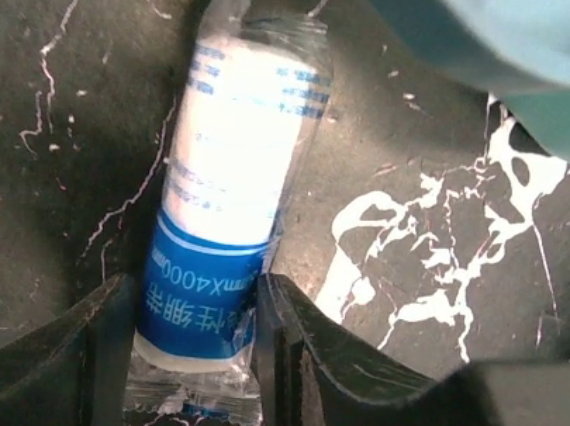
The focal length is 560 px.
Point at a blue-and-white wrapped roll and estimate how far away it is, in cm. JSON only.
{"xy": [238, 160], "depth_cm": 12.6}
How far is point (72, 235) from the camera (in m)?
0.158
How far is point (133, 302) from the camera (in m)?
0.138
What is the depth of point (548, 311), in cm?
17.9
